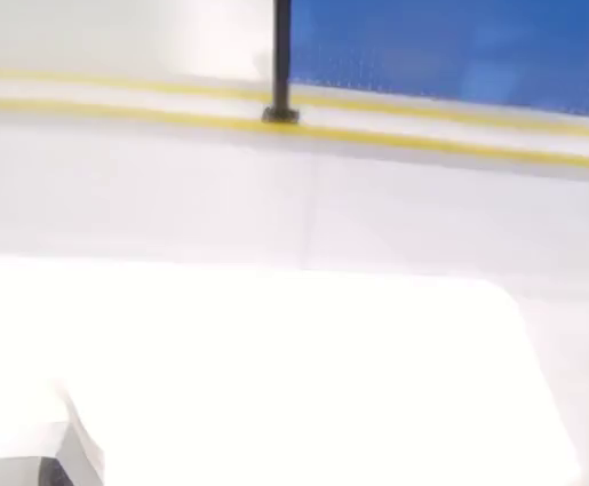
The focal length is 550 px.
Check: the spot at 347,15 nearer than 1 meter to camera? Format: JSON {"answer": false}
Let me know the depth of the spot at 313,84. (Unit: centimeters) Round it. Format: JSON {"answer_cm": 231}
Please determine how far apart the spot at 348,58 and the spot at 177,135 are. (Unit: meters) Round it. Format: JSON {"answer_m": 0.71}
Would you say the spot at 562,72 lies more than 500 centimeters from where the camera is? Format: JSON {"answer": false}
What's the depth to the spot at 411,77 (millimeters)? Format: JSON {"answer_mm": 2258}
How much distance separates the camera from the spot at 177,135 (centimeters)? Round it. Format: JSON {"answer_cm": 224}
